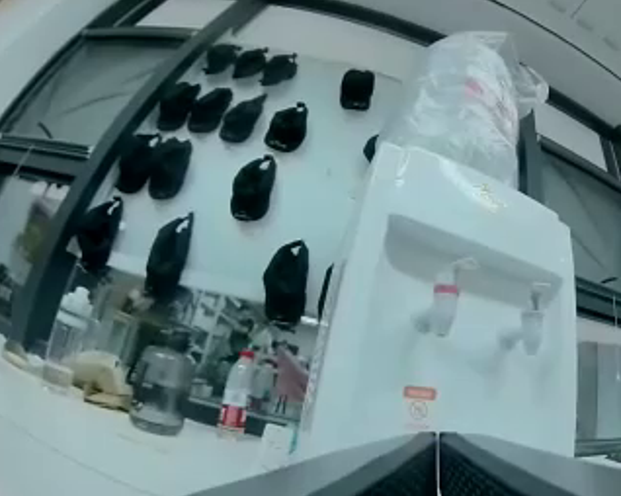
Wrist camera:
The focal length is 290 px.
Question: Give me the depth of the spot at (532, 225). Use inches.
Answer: 11.6

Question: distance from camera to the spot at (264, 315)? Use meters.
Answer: 0.944

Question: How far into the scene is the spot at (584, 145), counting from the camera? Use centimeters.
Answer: 134.4

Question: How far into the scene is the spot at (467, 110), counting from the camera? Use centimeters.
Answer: 42.1

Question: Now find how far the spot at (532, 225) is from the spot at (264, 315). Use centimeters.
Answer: 80.8

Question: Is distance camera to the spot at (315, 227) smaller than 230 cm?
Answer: Yes.

